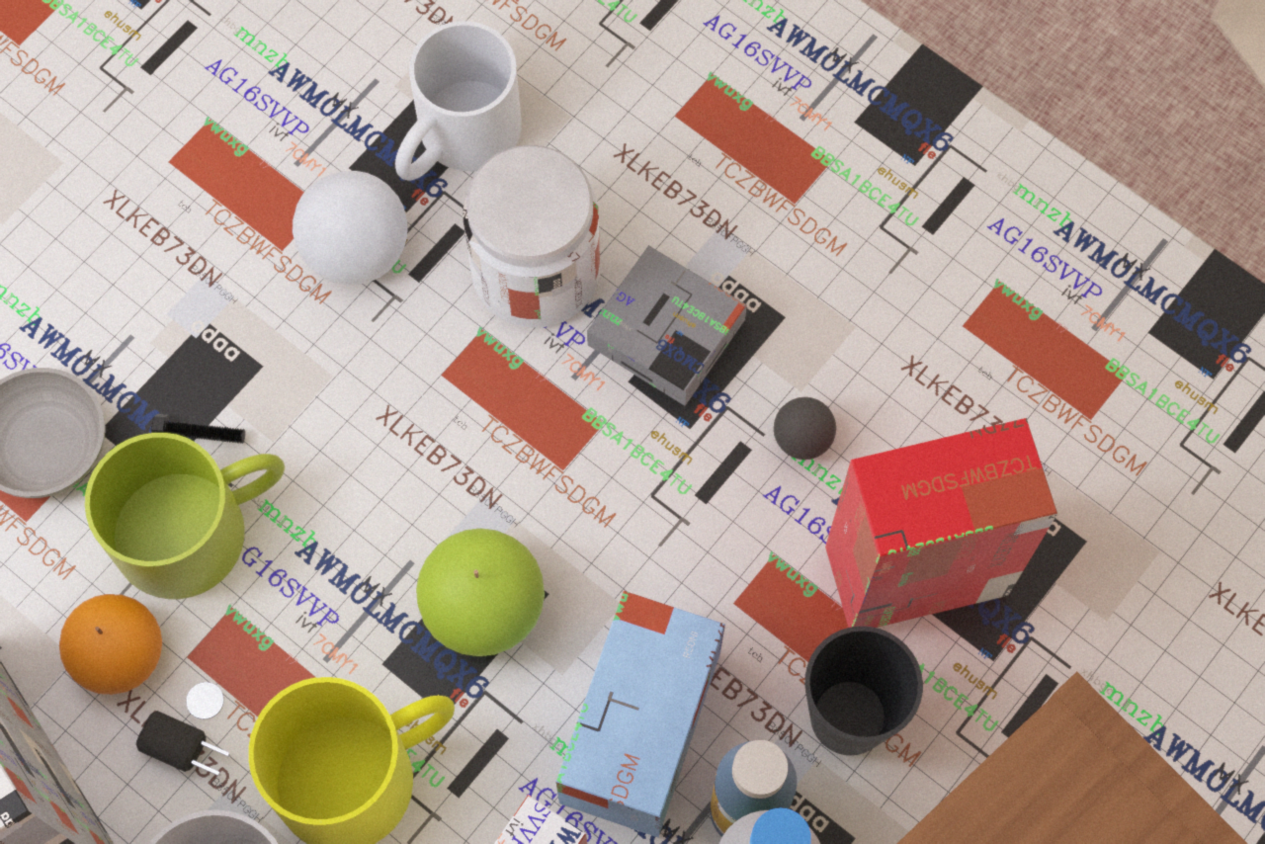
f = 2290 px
<question>What's the depth to the bolt at x=197, y=430? Tell me briefly.</question>
<answer>Close to 1.5 meters.</answer>
<question>how far is the cup at x=861, y=689 from the bolt at x=197, y=430 in real life
Tell me briefly.</question>
<answer>Approximately 0.4 meters.</answer>
<question>In this picture, how far from the camera is the spot at pixel x=978, y=455? Tell me briefly.</question>
<answer>Around 1.3 meters.</answer>
<question>Say the depth of the spot at pixel x=902, y=265. Answer in a sentence.</question>
<answer>It's 1.5 meters away.</answer>
<question>Estimate the distance from the camera to the cup at x=861, y=689. Tell me briefly.</question>
<answer>About 1.4 meters.</answer>
